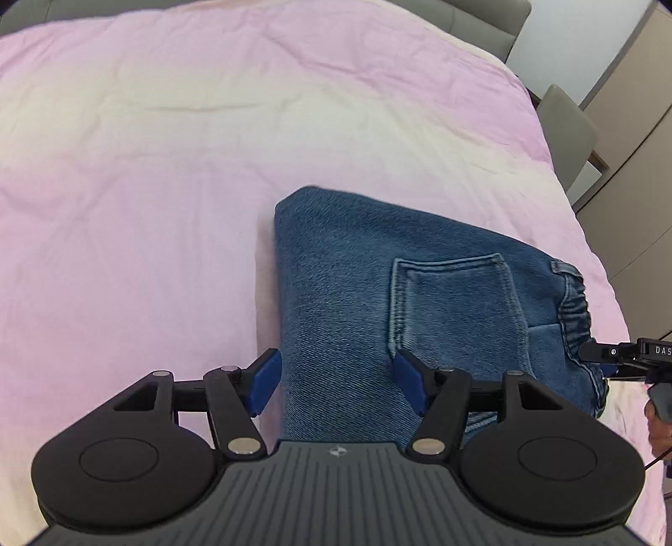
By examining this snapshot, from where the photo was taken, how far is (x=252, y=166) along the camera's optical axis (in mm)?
281

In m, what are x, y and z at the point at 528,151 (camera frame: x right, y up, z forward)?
(0.443, 0.301, 0.595)

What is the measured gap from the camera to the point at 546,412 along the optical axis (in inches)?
2.48

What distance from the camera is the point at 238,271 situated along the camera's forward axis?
0.223m

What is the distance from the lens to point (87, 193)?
8.01 inches

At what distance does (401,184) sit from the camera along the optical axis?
0.353 metres

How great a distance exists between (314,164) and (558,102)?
96.0 cm

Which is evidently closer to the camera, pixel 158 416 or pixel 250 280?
pixel 158 416

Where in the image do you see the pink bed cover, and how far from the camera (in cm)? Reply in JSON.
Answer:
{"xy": [147, 167], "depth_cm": 24.0}

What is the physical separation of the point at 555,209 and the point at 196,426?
67.1 centimetres

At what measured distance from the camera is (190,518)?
3.6 cm

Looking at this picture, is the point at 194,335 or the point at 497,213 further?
the point at 497,213

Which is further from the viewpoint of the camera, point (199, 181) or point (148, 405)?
point (199, 181)

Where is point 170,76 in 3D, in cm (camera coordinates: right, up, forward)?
(-23.6, 27.6, 30.9)

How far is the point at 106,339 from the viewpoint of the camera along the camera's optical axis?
0.163 meters

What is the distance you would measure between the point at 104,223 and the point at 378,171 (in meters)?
0.294

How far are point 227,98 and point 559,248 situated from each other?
0.559m

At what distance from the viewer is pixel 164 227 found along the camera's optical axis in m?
0.220
